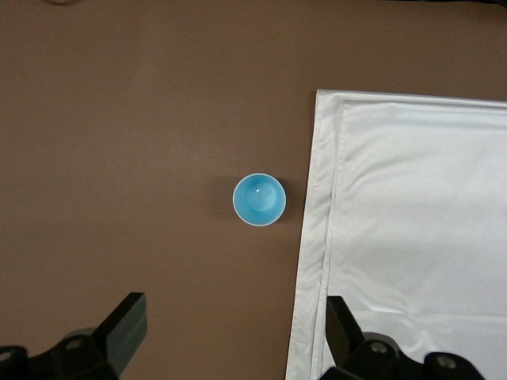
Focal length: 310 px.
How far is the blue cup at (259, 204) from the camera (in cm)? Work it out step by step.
True size ~ 8.7 cm
Opposite edges: (259, 173), (259, 226)
Apparent size = 226 - 173 = 53 px
Depth = focal length * true size / apparent size = 310 * 8.7 / 53 = 50.9 cm
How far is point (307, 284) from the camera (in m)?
0.53
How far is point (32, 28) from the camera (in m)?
0.54
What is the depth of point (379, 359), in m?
0.10
